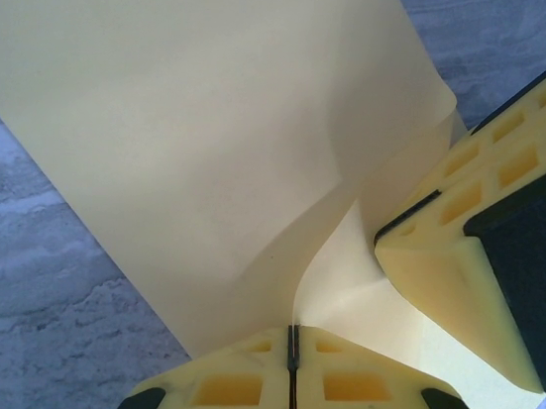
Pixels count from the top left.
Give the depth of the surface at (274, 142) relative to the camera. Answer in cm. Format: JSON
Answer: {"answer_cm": 9.3}
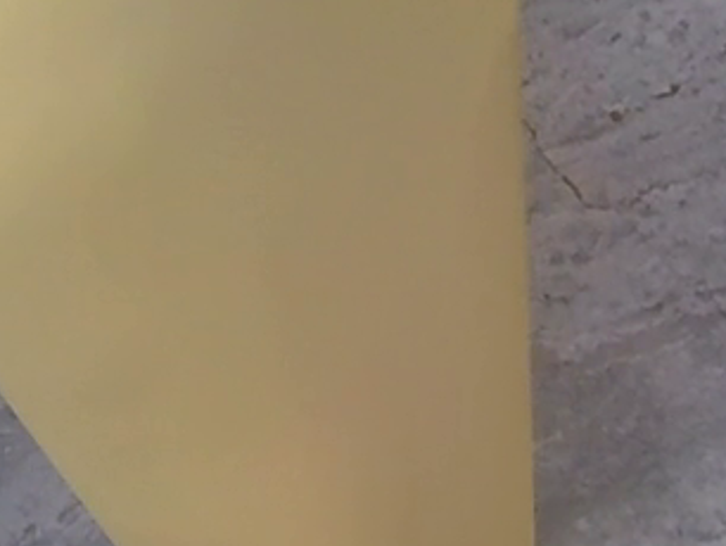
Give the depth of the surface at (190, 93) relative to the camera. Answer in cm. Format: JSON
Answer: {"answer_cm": 13.8}
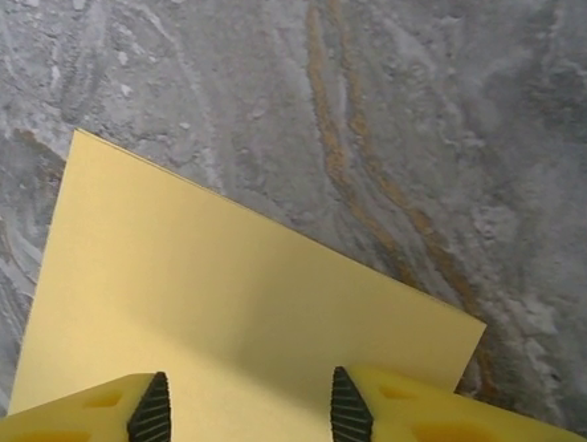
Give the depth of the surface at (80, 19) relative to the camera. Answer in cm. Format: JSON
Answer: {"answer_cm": 11.2}
